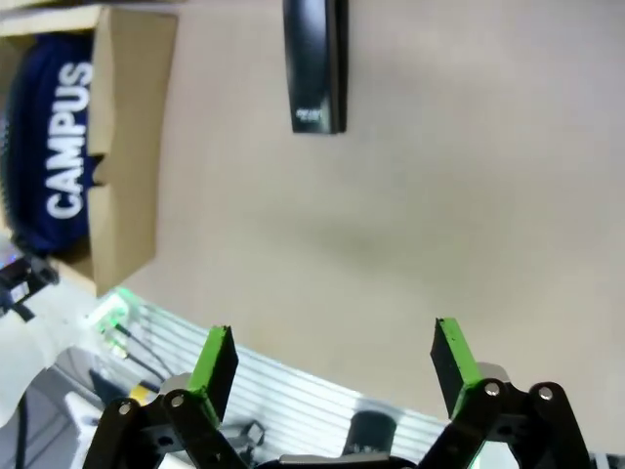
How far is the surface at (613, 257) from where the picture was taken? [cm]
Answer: 21.2 centimeters.
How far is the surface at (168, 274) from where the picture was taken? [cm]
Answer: 35.1 centimeters.
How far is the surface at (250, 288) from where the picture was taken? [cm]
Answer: 32.4 centimeters.
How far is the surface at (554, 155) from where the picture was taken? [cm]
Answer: 20.4 centimeters.
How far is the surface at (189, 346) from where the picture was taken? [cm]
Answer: 60.1 centimeters.
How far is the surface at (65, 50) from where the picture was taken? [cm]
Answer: 22.5 centimeters.
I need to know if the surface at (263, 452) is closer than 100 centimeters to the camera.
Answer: Yes.
